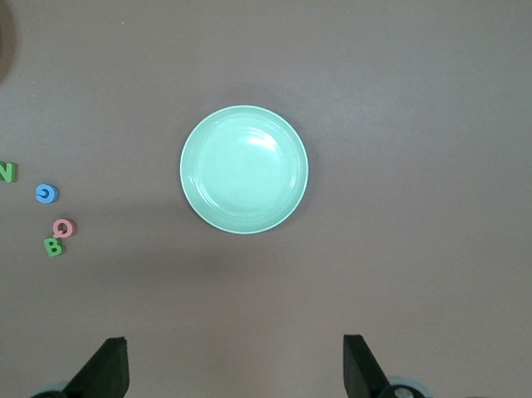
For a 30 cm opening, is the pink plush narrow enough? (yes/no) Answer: The camera can't see the pink plush from here.
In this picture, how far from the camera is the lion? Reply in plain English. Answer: No lion in view, so I can't say.
